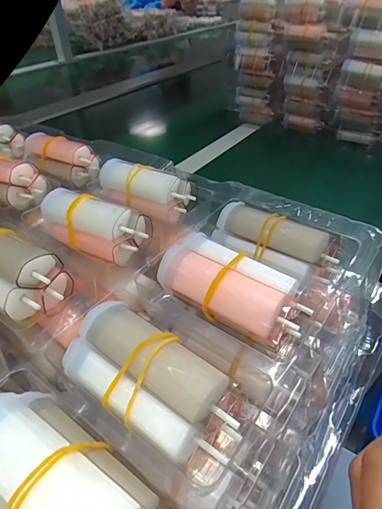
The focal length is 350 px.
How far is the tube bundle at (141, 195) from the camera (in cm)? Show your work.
Edges: (100, 168), (194, 201)
Real span ≈ 7.0 cm
Apparent span = √((194 - 100)² + (201 - 168)²) = 100 px
Distance = focal length · real span / apparent span = 350 · 7.0 / 100 = 24.5 cm
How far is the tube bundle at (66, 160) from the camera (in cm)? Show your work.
Edges: (25, 140), (98, 172)
Real span ≈ 6.7 cm
Apparent span = √((98 - 25)² + (172 - 140)²) = 80 px
Distance = focal length · real span / apparent span = 350 · 6.7 / 80 = 29.3 cm
